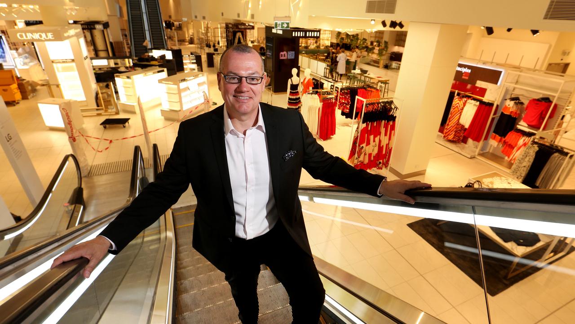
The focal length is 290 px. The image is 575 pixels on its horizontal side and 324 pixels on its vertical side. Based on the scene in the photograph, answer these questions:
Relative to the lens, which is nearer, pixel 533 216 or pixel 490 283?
pixel 533 216

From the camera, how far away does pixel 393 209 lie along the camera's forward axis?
1.59m

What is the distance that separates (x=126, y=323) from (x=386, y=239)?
1.89 metres

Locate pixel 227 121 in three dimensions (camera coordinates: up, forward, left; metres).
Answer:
(0.22, 1.54, 0.32)

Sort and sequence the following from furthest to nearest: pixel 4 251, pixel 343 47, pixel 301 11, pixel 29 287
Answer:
pixel 343 47 → pixel 301 11 → pixel 4 251 → pixel 29 287

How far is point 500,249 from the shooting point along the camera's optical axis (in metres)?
1.24

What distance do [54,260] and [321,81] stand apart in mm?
12338

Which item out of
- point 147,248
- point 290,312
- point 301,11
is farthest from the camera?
point 301,11

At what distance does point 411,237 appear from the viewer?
1.94 m

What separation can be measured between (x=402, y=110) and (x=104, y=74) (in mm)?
12182

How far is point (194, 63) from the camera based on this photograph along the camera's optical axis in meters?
16.3

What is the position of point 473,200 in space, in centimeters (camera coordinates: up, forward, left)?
(-15, 116, -75)

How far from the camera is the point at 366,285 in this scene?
7.13 feet

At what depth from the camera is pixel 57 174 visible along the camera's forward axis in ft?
15.6

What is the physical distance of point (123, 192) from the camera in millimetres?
6293

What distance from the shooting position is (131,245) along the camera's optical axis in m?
2.62

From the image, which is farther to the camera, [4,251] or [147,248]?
[4,251]

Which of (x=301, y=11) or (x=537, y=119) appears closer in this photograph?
(x=537, y=119)

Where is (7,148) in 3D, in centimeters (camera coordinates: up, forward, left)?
(23, 483, 473)

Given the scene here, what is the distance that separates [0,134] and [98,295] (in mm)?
4993

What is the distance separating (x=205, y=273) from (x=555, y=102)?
24.7 feet

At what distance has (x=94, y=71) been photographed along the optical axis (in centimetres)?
1194

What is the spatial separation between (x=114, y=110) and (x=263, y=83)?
451 inches
